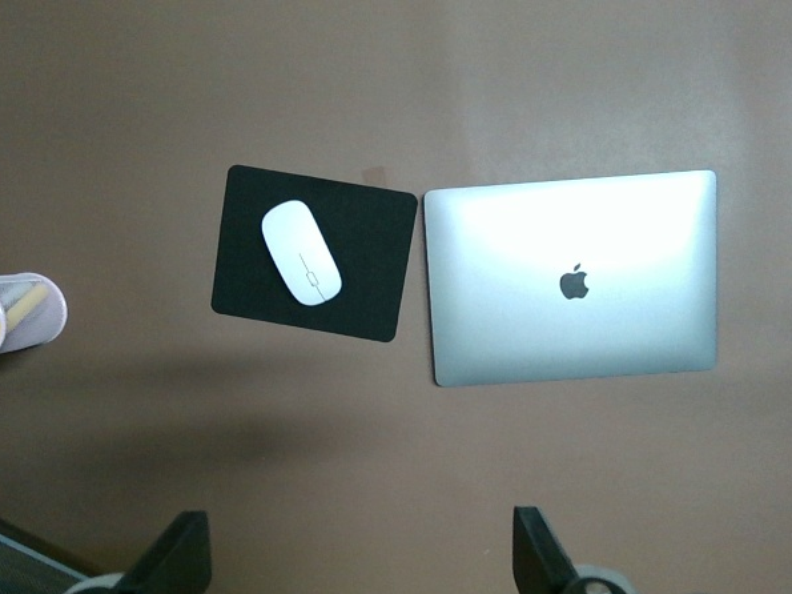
<question>Shift the hand to face the laptop: how much over and up or down?
[a] left 0.193 m; down 0.077 m
[b] right 0.193 m; down 0.077 m
[c] left 0.193 m; up 0.077 m
[d] right 0.193 m; up 0.077 m</question>
<answer>d</answer>
<question>How far from the camera would you say the laptop is?
[a] 1.182 m
[b] 0.804 m
[c] 0.547 m</question>
<answer>c</answer>
